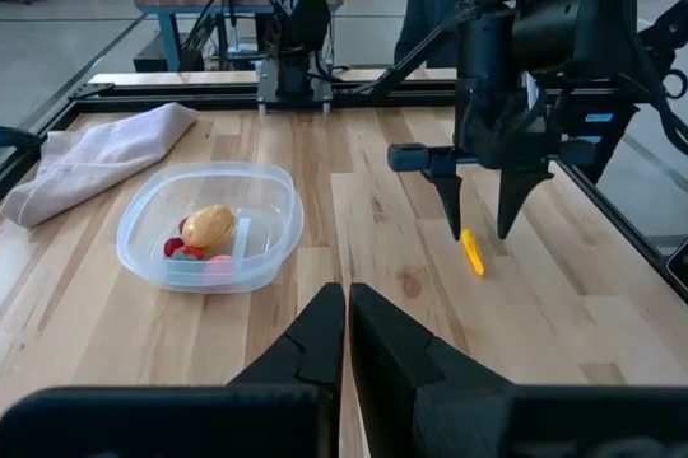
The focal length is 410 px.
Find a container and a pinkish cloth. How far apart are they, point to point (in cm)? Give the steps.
Container: at (251, 186), depth ≈ 51.8 cm
Pinkish cloth: at (92, 158), depth ≈ 54.7 cm
Difference across the image ≈ 22.2 cm
Depth difference = 54.7 - 51.8 = 2.9 cm
Distance = √(difference across the image² + depth difference²) = √(22.2² + 2.9²) = 22.4 cm
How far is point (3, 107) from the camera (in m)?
2.80
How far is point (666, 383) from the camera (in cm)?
32.1
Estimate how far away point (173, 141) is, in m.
0.60
